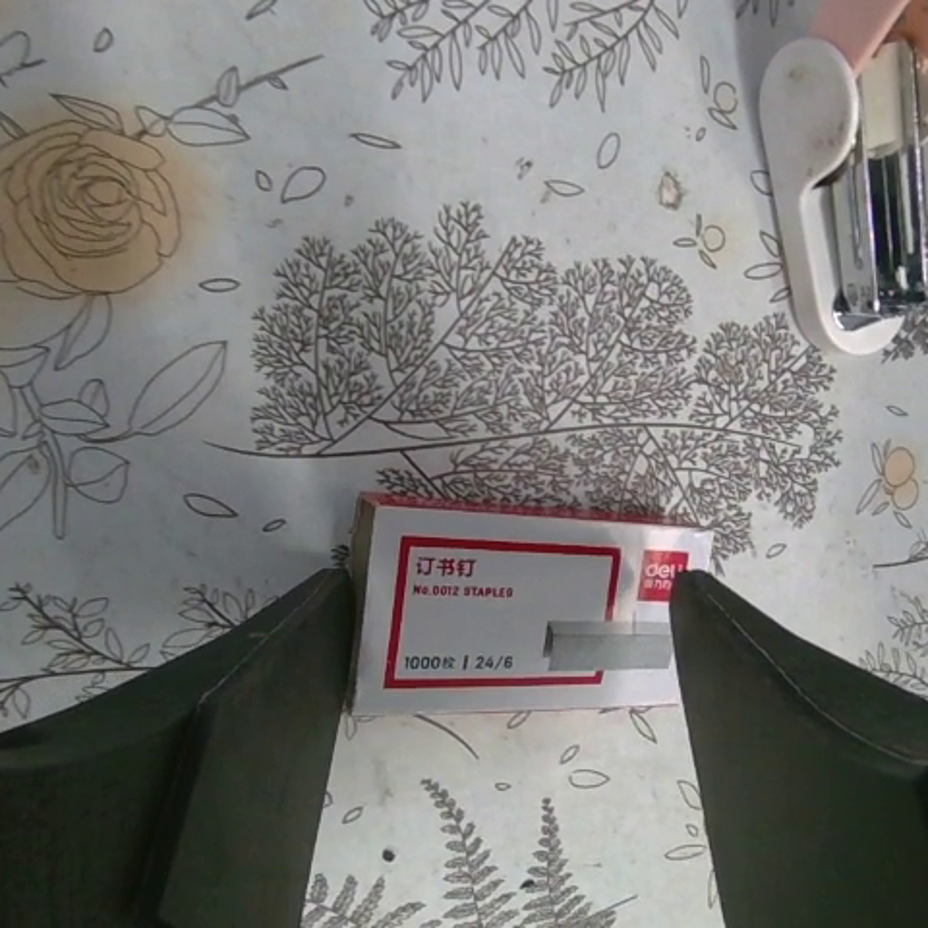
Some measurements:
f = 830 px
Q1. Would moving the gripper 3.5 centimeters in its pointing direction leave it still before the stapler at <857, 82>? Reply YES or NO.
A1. YES.

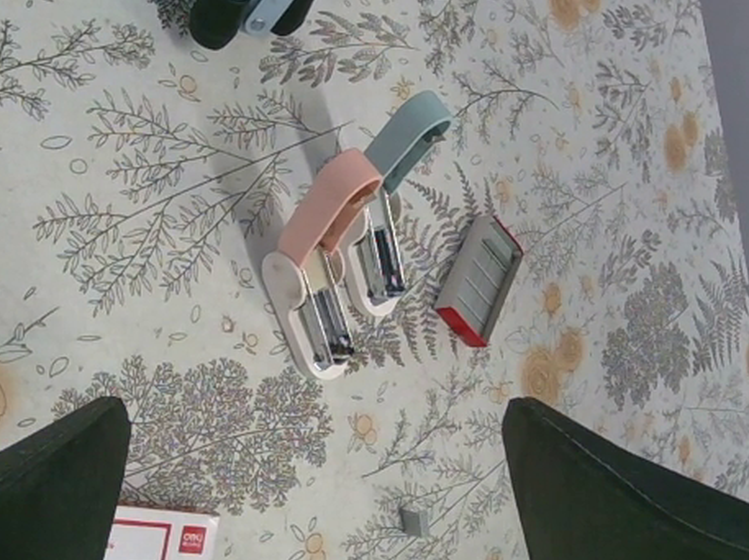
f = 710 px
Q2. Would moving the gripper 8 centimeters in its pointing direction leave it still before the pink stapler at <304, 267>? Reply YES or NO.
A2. YES.

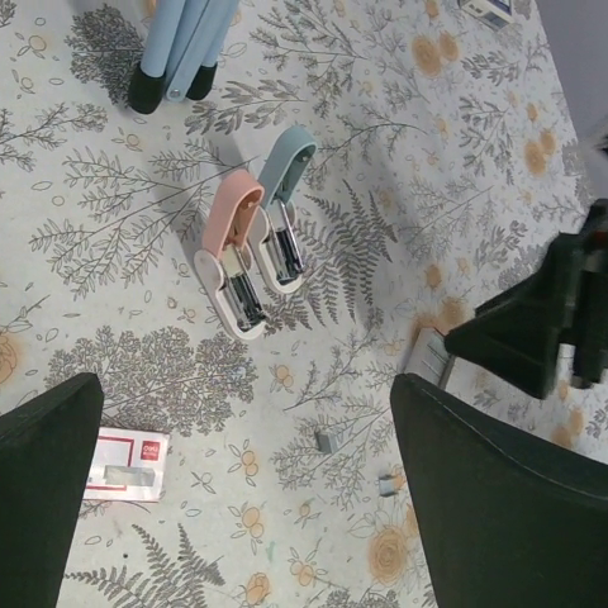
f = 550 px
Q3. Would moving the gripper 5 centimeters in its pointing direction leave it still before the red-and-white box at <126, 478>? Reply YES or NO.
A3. NO.

